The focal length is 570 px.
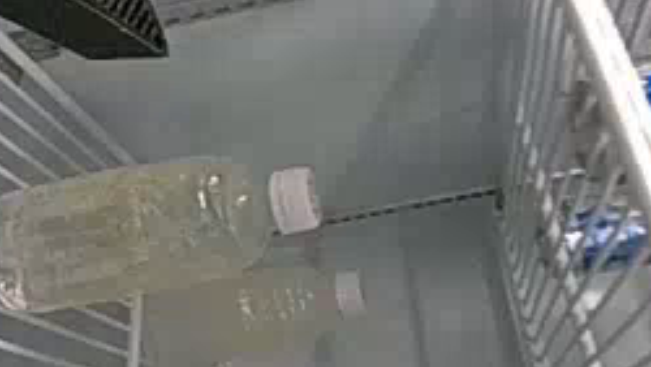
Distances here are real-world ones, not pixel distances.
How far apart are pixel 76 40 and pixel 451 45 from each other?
248 millimetres

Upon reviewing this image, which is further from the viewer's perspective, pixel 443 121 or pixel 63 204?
pixel 443 121

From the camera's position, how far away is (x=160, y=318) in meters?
0.390

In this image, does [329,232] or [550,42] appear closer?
[550,42]

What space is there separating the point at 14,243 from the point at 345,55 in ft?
0.685

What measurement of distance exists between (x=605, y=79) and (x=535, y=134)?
14.5 cm

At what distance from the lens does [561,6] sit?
0.224 m

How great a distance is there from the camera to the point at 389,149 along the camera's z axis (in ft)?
1.502

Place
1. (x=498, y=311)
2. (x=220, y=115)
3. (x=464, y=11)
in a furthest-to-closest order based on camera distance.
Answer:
(x=498, y=311)
(x=220, y=115)
(x=464, y=11)

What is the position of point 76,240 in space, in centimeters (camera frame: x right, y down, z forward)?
(-11.1, 2.6, 26.4)

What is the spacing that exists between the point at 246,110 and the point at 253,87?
0.085 feet

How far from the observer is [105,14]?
0.159 meters

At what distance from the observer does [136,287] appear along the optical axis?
0.269 m

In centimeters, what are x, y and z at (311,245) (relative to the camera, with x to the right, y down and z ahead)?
(-1.3, 6.4, 57.2)

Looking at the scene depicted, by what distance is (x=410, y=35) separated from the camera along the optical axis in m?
0.348

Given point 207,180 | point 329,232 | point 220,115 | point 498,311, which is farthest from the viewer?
point 329,232

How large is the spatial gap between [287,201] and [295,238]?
316 mm

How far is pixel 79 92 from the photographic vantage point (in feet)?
1.212

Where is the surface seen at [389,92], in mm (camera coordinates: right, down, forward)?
(45, -63, 394)

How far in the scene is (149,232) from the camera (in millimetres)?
258

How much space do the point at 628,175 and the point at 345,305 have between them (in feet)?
0.765

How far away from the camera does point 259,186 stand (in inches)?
10.78
